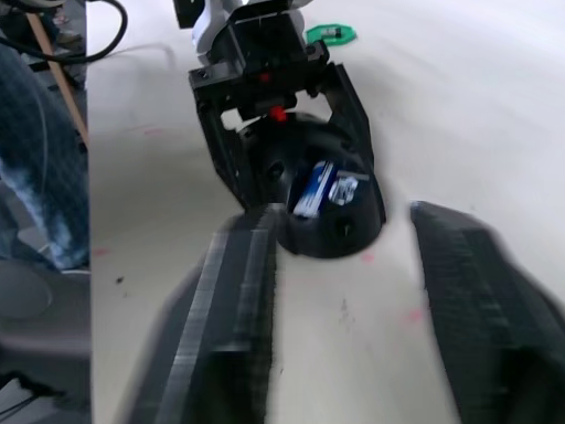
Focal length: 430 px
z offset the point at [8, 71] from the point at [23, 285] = 0.462 m
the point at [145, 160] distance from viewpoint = 0.280 m
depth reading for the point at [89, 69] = 0.403 m
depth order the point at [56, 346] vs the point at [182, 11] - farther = the point at [56, 346]
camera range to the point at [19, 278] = 0.373 m
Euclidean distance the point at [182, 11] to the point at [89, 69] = 0.198 m
